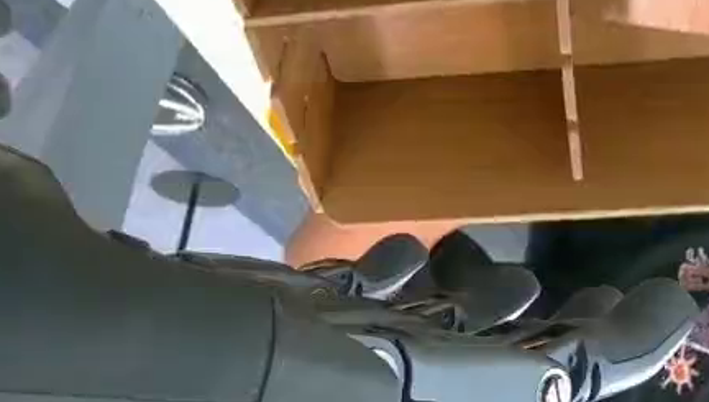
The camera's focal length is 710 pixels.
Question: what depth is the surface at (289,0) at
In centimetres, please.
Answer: About 22.3 centimetres.

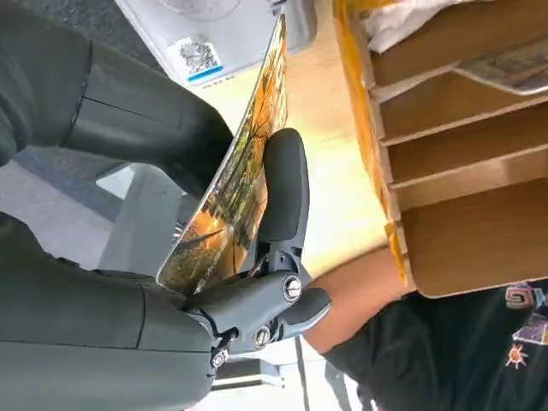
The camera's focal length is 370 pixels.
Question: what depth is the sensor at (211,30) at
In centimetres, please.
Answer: About 20.9 centimetres.

